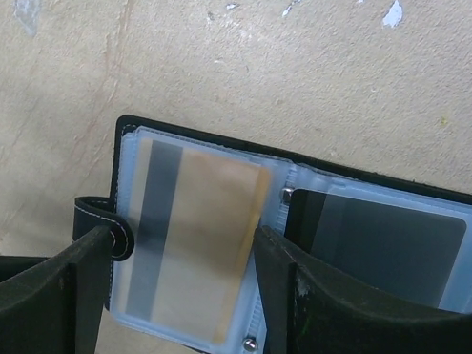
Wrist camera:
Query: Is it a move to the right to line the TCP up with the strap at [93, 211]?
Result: no
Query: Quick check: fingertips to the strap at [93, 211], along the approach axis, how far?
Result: 1.6 centimeters
